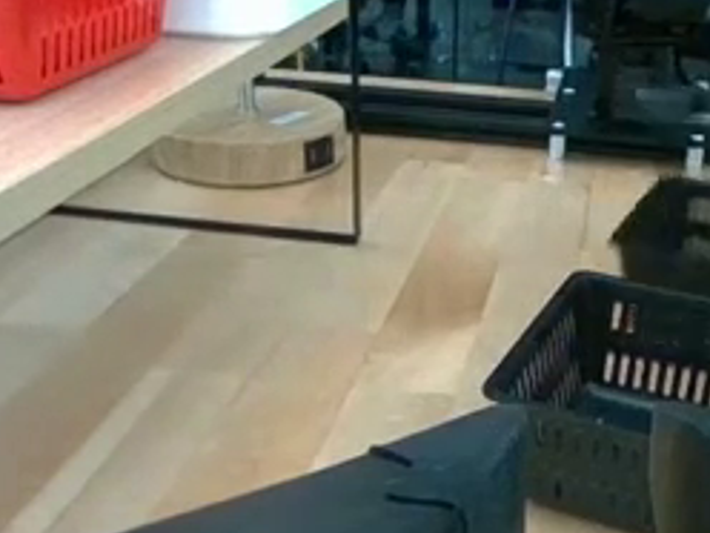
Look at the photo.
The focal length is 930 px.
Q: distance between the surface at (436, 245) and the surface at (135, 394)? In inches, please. 9.5
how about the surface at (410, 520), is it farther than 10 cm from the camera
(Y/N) N
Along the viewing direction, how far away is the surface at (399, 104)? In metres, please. 0.861
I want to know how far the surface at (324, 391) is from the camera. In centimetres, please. 47.1
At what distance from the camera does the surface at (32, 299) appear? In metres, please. 0.565
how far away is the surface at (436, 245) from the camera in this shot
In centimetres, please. 63.5
